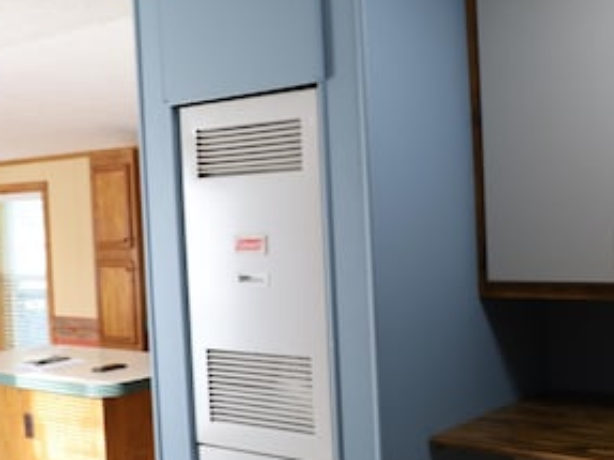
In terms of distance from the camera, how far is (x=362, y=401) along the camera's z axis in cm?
242

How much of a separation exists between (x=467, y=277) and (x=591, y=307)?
43 centimetres

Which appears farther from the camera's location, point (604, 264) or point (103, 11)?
point (103, 11)

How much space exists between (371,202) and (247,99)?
49 centimetres

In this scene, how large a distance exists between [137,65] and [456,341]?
119 cm

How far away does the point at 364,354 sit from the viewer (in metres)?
2.40

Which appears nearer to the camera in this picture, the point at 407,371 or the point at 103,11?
the point at 407,371

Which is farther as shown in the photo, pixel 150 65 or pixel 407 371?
pixel 150 65

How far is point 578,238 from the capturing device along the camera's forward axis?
94.4 inches

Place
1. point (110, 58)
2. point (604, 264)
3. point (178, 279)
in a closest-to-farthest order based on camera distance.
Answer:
1. point (604, 264)
2. point (178, 279)
3. point (110, 58)

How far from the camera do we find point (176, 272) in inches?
112

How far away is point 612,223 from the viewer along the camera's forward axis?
7.68 ft

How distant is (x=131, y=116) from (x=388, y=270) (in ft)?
11.7

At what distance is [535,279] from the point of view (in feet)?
8.16

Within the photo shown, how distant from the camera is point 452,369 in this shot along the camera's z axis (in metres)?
2.56

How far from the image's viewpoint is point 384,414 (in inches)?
94.4

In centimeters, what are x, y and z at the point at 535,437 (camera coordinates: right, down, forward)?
(53, 48, 236)

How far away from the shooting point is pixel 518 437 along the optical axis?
2381mm

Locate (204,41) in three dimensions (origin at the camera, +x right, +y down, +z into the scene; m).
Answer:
(-0.26, -0.49, 2.70)

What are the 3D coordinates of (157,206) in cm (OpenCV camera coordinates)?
(-42, -7, 290)

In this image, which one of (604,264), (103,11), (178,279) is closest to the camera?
(604,264)

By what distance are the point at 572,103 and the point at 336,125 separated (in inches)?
22.0

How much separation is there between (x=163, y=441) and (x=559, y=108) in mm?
1447
